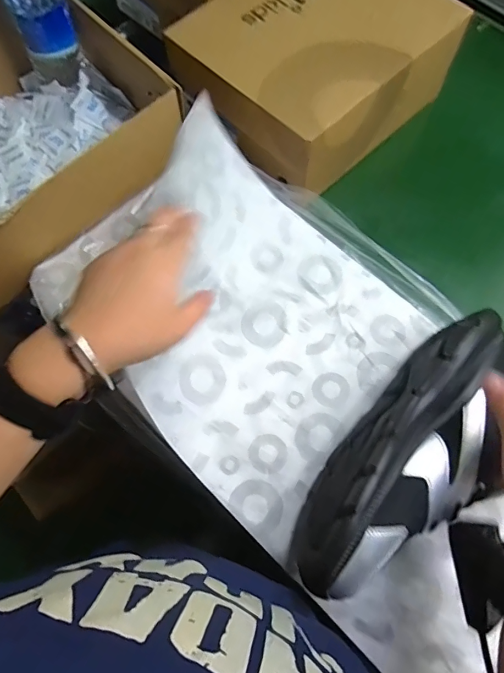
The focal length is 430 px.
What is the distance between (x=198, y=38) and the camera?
0.498 m

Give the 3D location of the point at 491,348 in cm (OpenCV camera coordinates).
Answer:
(19.7, 1.0, 35.3)

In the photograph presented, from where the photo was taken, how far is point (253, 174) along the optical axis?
18.76 inches

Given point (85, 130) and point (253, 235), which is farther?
point (85, 130)

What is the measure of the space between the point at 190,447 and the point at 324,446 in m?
0.125

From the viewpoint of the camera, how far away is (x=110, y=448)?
2.609 ft

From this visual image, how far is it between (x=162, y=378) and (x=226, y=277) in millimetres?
128

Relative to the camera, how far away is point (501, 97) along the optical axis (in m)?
0.619

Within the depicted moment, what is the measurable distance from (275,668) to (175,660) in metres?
0.049

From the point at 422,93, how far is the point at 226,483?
21.53 inches

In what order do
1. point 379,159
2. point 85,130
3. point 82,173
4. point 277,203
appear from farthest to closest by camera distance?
point 379,159 > point 85,130 > point 277,203 > point 82,173

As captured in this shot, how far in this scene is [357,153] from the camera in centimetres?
56.2

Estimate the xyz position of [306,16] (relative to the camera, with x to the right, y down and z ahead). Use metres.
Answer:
(0.065, -0.375, 0.519)

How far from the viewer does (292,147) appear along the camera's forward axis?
0.486m

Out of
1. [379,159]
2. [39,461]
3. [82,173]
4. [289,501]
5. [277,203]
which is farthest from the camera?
[39,461]

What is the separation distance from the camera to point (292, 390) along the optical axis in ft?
1.404

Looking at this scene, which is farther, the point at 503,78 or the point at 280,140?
the point at 503,78

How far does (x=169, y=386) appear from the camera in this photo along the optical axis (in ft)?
1.283

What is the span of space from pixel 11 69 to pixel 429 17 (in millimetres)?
499

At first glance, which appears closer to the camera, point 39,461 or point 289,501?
point 289,501

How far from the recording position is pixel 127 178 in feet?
1.551

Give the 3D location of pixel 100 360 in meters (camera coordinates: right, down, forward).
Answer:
(-0.096, 0.015, 0.276)

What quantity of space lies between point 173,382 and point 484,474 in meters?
0.268
